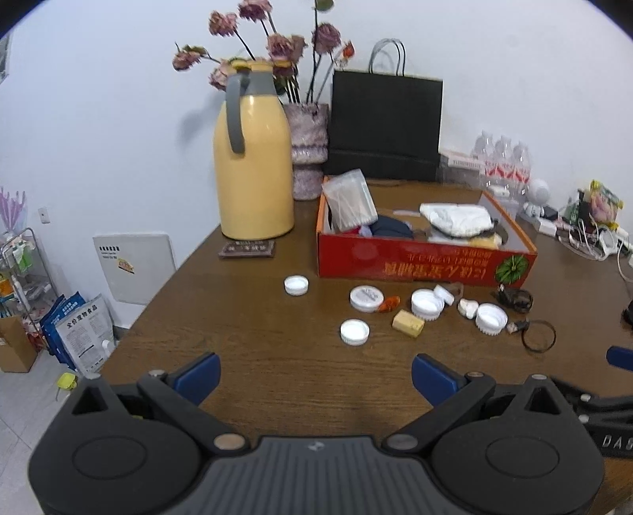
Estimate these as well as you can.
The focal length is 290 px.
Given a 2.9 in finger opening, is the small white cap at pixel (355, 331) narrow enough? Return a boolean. true
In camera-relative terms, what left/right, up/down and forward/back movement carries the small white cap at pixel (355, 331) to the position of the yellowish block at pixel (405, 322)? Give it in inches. right: 2.3 in, up: 0.3 in and forward: 0.3 in
